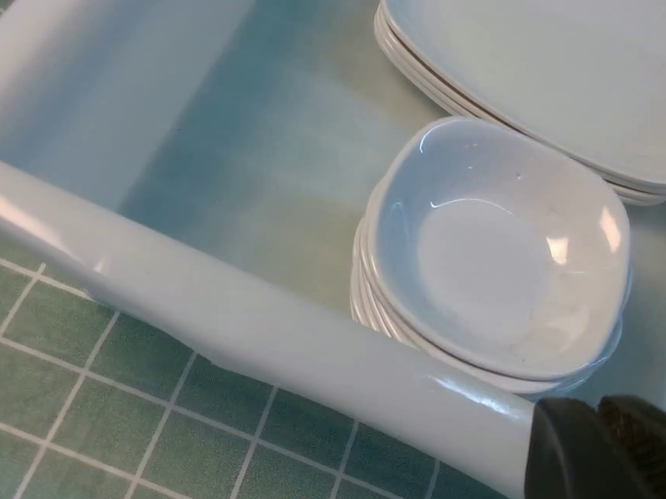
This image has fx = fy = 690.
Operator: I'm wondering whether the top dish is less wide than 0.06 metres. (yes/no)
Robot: no
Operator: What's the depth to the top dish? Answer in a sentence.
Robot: The camera depth at the top dish is 0.361 metres.
